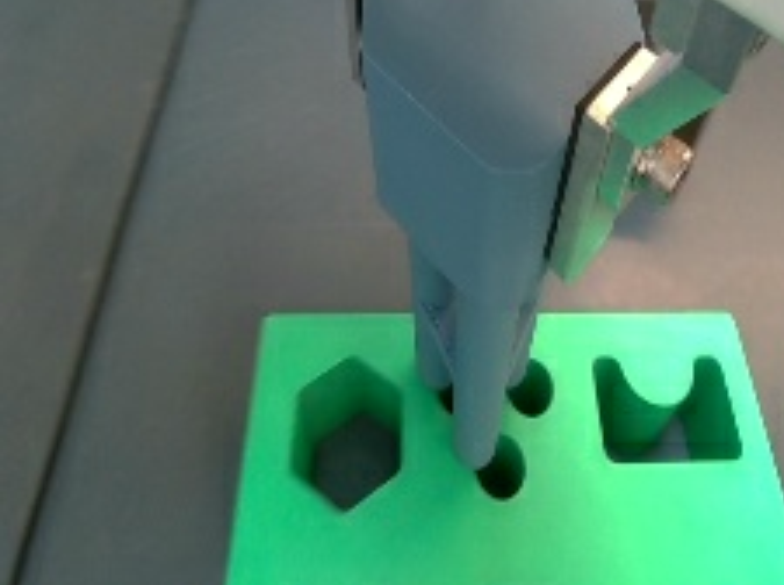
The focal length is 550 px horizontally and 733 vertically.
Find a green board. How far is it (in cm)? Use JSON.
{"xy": [628, 506], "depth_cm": 22.6}
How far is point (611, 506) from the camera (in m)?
0.226
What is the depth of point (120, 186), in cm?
35.9
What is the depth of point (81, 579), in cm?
25.5
